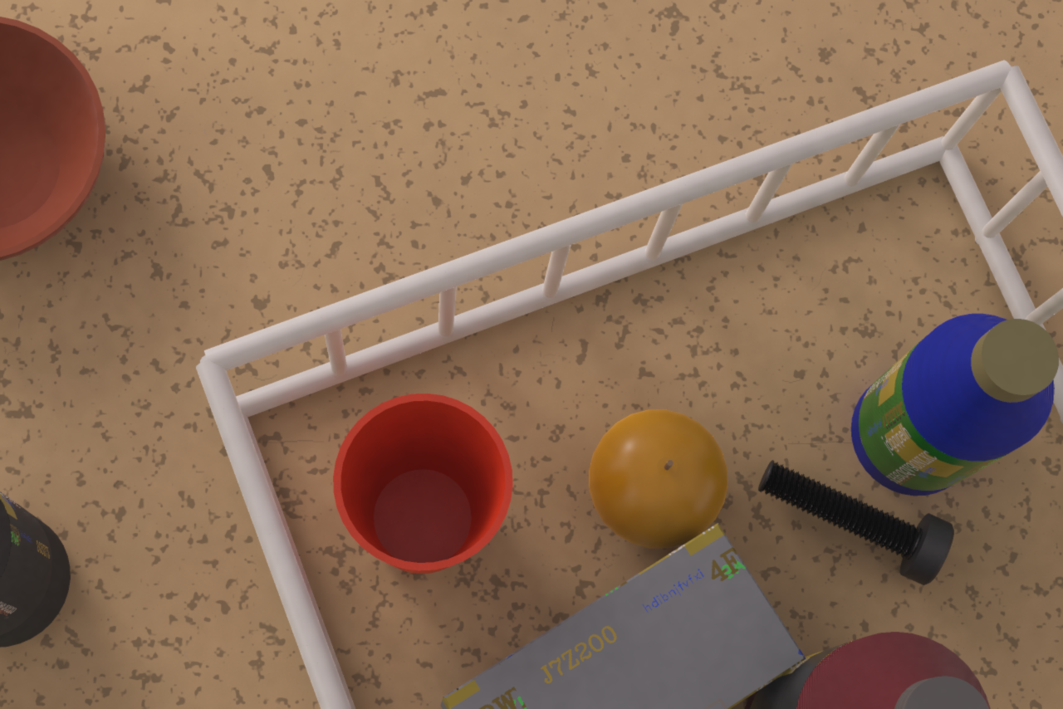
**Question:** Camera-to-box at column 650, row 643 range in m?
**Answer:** 0.700 m.

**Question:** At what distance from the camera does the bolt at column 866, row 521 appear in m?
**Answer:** About 0.771 m from the camera.

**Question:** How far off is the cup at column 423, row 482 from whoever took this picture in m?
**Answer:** The depth is 0.780 m.

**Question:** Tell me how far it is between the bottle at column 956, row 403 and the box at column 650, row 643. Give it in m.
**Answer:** About 0.155 m.

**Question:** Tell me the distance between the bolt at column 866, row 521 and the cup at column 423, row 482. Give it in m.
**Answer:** Estimated: 0.198 m.

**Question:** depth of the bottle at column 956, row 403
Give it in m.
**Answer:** Maybe 0.686 m.

